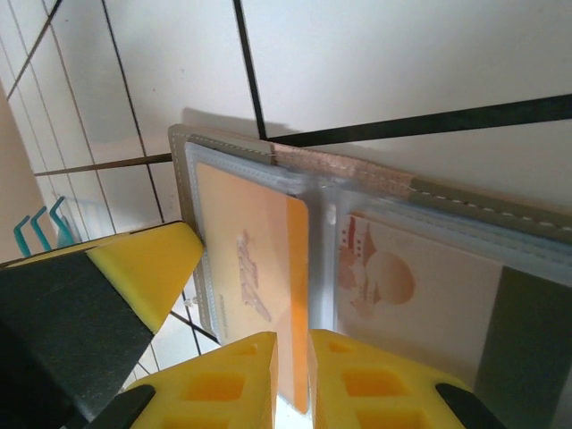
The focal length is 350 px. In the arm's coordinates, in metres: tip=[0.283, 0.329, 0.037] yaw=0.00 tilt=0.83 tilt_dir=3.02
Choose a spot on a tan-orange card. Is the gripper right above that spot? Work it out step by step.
Tan-orange card: at (255, 225)
Going straight down, the gripper lands at: (339, 317)
Error right in the image ≈ -0.032 m
Error up in the image ≈ 0.022 m
Image right, in the arm's axes = (cos(yaw), sin(yaw)) = (cos(0.00), sin(0.00)) = (1.000, 0.000)
Image up, in the arm's axes = (-sin(yaw), cos(yaw)) = (0.000, 1.000)
Move = error right × image right + error up × image up = -0.032 × (1.000, 0.000) + 0.022 × (0.000, 1.000) = (-0.032, 0.022) m
New position = tip + move = (0.283, 0.329) + (-0.032, 0.022) = (0.251, 0.351) m
Length of the move = √((-0.032)² + 0.022²) = 0.039 m
Lined up (within 0.02 m)? 0.039 ≥ 0.02, so no
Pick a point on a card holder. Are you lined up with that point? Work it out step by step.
Card holder: at (443, 274)
Going straight down, the gripper lands at: (339, 317)
Error right in the image ≈ 0.027 m
Error up in the image ≈ 0.025 m
Image right, in the arm's axes = (cos(yaw), sin(yaw)) = (cos(0.00), sin(0.00)) = (1.000, 0.000)
Image up, in the arm's axes = (-sin(yaw), cos(yaw)) = (0.000, 1.000)
Move = error right × image right + error up × image up = 0.027 × (1.000, 0.000) + 0.025 × (0.000, 1.000) = (0.027, 0.025) m
New position = tip + move = (0.283, 0.329) + (0.027, 0.025) = (0.310, 0.354) m
Length of the move = √(0.027² + 0.025²) = 0.037 m
Lined up (within 0.02 m)? 0.037 ≥ 0.02, so no
